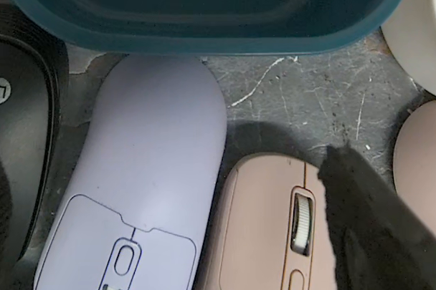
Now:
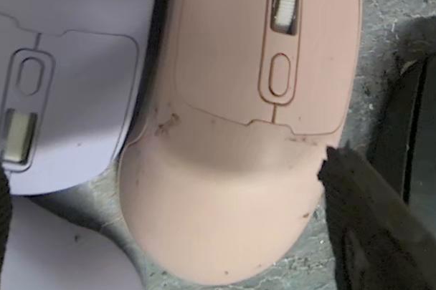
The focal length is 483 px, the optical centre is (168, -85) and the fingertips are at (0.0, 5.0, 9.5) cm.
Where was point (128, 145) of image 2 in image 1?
out of view
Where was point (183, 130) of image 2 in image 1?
out of view
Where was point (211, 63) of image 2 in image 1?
[246, 270]
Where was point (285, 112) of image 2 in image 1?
out of view
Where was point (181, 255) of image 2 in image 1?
out of view
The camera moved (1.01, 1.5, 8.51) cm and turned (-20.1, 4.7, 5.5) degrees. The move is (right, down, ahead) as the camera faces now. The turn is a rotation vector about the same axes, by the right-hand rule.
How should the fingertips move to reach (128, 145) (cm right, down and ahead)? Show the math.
Same point in image 1: out of view, so can't triangulate
Depth by eye ≈ 13.9 cm
Right of the camera ≈ -1.2 cm
Down from the camera ≈ 6.2 cm
From the fingertips = (right, down, depth) - fingertips = (-1.2, 6.2, 13.9) - (0.0, 5.0, 9.5) = (-1.2, 1.2, 4.4) cm
If I closed now, would that point be between the fingertips? no
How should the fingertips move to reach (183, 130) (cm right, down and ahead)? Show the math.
Same point in image 1: out of view, so can't triangulate
Depth by eye ≈ 12.7 cm
Right of the camera ≈ 0.4 cm
Down from the camera ≈ 5.3 cm
From the fingertips = (right, down, depth) - fingertips = (0.4, 5.3, 12.7) - (0.0, 5.0, 9.5) = (0.4, 0.3, 3.2) cm
If I closed now, would that point be between the fingertips? no
